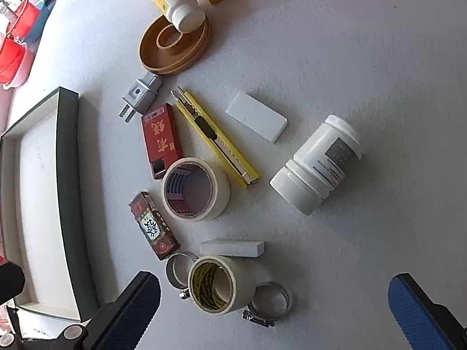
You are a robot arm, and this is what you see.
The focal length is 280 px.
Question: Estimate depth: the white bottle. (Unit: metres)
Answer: 0.184 m

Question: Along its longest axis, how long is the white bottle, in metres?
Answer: 0.068 m

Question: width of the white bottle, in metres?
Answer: 0.038 m

